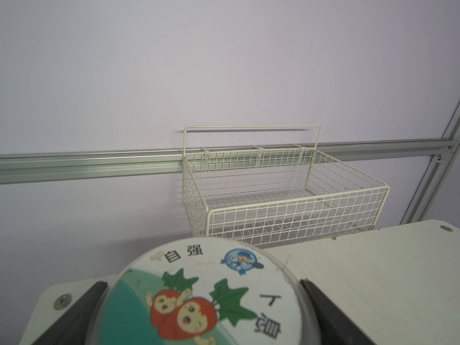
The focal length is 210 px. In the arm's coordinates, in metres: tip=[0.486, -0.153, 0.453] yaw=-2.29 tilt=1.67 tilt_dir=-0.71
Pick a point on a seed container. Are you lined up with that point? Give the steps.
Seed container: at (202, 301)
Going straight down, the gripper lands at: (205, 293)
Offset right in the image ≈ -0.002 m
Offset up in the image ≈ -0.015 m
Image right, in the arm's axes = (cos(yaw), sin(yaw)) = (cos(-2.29), sin(-2.29)) = (-0.659, -0.752)
Image up, in the arm's axes = (-sin(yaw), cos(yaw)) = (0.752, -0.659)
Move = offset right × image right + offset up × image up = -0.002 × (-0.659, -0.752) + (-0.015) × (0.752, -0.659) = (-0.010, 0.011) m
Target = tip + move = (0.486, -0.153) + (-0.010, 0.011) = (0.476, -0.142) m
Distance to move = √((-0.010)² + 0.011²) = 0.015 m
Lined up (within 0.02 m)? 0.015 < 0.02, so yes
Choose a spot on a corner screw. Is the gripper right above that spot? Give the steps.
Corner screw: at (63, 301)
Going straight down, the gripper lands at: (205, 293)
Offset right in the image ≈ -0.110 m
Offset up in the image ≈ 0.056 m, ignoring height (the point only appears below the landing spot because of the viewpoint)
Image right, in the arm's axes = (cos(yaw), sin(yaw)) = (cos(-2.29), sin(-2.29)) = (-0.659, -0.752)
Image up, in the arm's axes = (-sin(yaw), cos(yaw)) = (0.752, -0.659)
Move = offset right × image right + offset up × image up = -0.110 × (-0.659, -0.752) + 0.056 × (0.752, -0.659) = (0.115, 0.046) m
Target = tip + move = (0.486, -0.153) + (0.115, 0.046) = (0.601, -0.107) m
Distance to move = √(0.115² + 0.046²) = 0.124 m
Lined up (within 0.02 m)? 0.124 ≥ 0.02, so no
